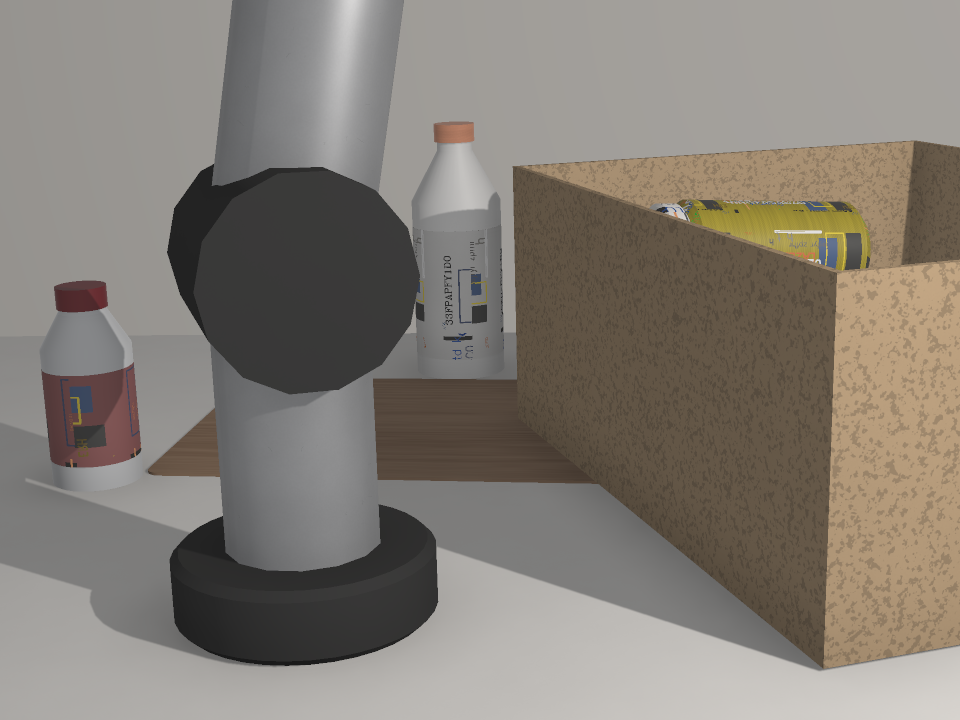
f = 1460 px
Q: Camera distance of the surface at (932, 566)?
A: 62.1 centimetres
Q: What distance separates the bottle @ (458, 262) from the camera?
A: 107.2 centimetres
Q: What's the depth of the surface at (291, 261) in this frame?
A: 59.9 centimetres
